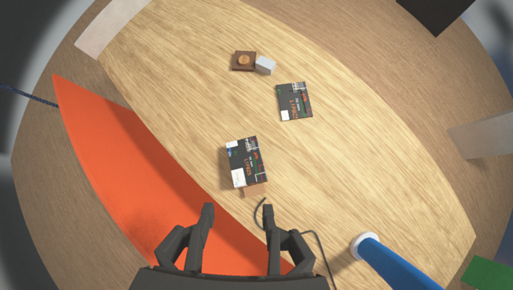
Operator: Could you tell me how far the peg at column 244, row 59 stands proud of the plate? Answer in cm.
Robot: ~1.1 centimeters
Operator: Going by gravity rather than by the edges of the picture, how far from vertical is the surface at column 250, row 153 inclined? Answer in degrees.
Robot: ~78 degrees
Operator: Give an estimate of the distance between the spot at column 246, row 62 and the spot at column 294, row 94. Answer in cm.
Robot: ~16.2 centimeters
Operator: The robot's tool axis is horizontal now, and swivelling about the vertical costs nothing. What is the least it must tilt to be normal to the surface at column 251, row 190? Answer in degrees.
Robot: ~90 degrees
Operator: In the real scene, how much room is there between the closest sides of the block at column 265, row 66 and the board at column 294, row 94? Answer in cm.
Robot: ~3.6 centimeters
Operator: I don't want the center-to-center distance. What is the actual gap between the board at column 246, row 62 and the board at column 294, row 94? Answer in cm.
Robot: ~7.7 centimeters
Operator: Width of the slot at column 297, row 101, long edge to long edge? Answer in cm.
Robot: ~3.5 centimeters
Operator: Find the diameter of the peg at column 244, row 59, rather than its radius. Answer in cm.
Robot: ~3.2 centimeters
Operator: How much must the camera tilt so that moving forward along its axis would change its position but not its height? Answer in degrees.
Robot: ~82 degrees
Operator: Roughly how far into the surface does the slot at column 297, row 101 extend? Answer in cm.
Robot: ~0.5 centimeters
